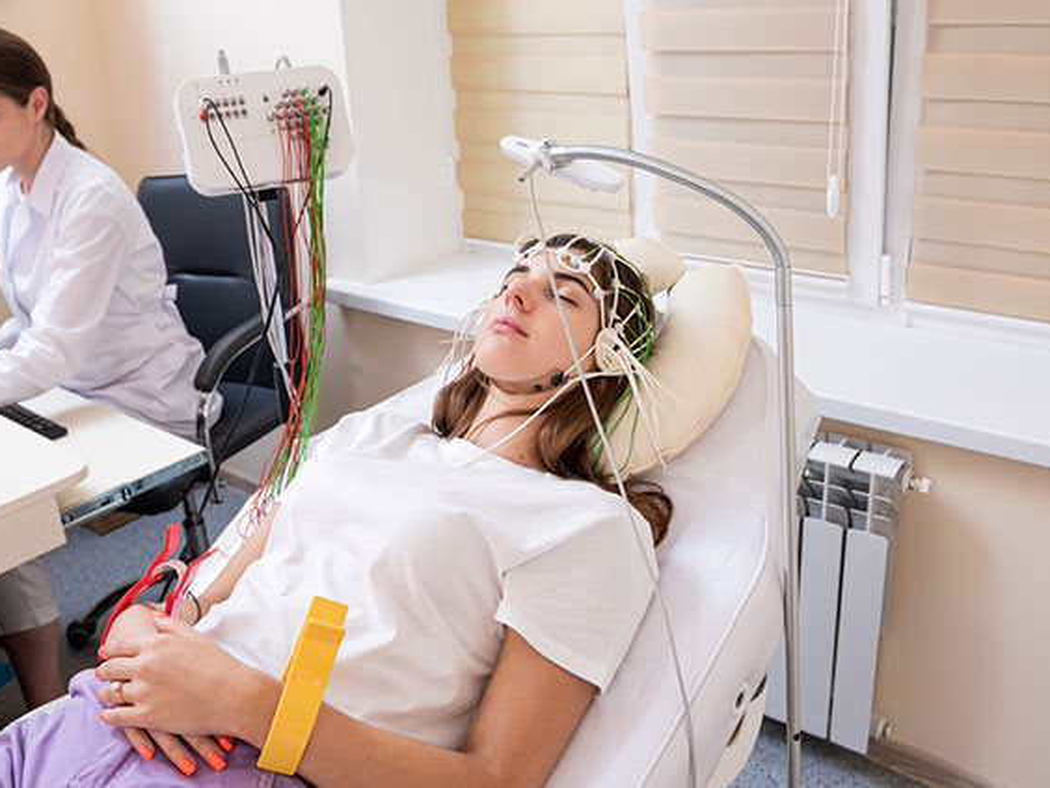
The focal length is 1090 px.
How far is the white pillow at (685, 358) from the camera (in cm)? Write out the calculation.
Opposite edges: (642, 238), (625, 479)
Actual span ≈ 31.8 cm
Span in pixels = √((642 − 625)² + (479 − 238)²) = 242 px
Depth = focal length × actual span / span in pixels = 1090 × 31.8 / 242 = 143.2 cm
